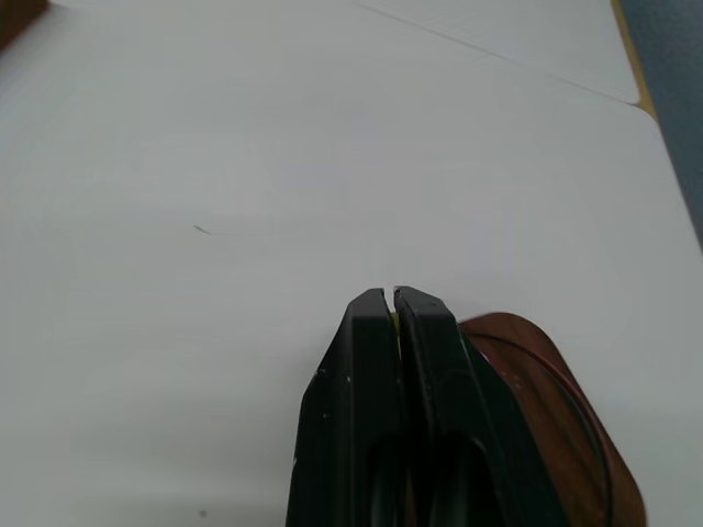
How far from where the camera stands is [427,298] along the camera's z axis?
8.8 centimetres

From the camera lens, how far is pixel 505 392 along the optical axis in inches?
2.56

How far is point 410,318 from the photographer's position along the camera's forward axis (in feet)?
0.249

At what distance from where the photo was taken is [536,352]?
14.3 centimetres

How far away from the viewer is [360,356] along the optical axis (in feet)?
0.220

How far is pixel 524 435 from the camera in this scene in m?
0.060
